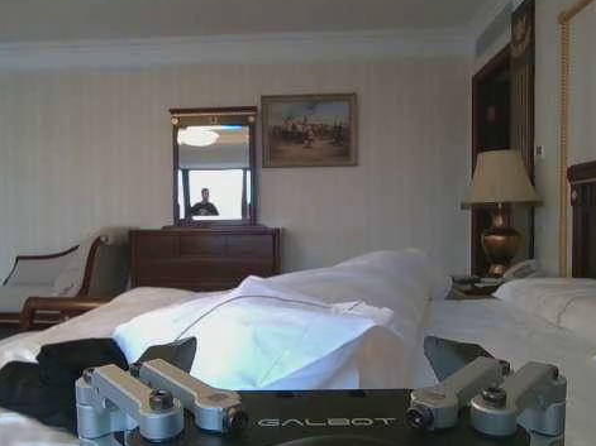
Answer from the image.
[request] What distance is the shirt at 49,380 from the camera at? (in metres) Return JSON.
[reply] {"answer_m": 0.85}
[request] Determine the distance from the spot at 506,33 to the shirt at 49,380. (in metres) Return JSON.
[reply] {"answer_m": 3.51}
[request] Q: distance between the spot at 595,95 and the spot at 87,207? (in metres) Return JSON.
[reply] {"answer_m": 3.75}
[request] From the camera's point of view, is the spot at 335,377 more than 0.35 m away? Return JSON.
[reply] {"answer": true}
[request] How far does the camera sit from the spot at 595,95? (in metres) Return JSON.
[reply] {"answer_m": 2.31}
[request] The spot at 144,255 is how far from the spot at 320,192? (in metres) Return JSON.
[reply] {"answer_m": 1.51}
